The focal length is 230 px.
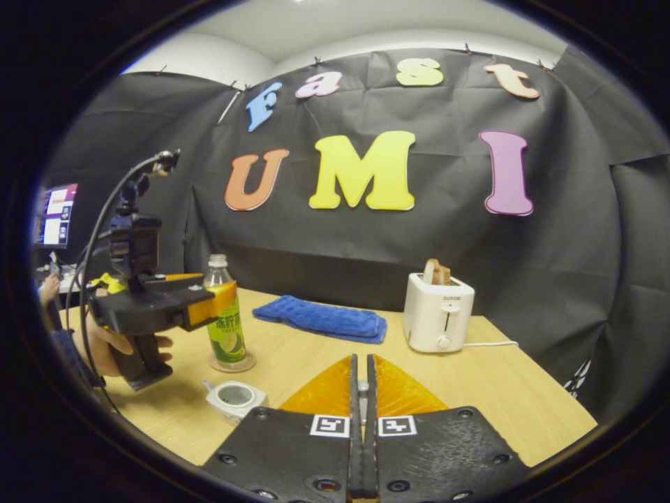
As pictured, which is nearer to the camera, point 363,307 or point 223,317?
point 223,317

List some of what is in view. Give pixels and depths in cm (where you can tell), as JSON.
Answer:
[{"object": "white teapot", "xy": [234, 398]}, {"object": "coaster", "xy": [250, 362], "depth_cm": 34.3}, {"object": "screen", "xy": [56, 213]}]

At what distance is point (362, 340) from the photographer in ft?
1.502

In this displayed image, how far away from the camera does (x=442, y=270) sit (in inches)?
17.77

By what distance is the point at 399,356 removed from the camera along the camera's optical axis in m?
0.387

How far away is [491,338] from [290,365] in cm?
45.8

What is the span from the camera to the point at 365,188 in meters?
0.658

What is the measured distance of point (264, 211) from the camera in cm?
80.1

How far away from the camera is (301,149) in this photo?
77.2cm

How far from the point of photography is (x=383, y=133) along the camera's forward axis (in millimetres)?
645

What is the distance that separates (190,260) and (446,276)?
107.7 cm

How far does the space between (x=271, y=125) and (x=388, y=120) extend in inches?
21.89

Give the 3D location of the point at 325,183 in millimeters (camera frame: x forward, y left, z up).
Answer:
(713, 35, 254)

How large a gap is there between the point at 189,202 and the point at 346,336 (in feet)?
3.436

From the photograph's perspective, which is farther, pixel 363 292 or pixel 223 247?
pixel 223 247

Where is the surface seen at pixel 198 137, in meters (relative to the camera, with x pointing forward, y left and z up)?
(0.956, 0.818, 0.739)

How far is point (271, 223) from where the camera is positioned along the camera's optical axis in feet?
2.564
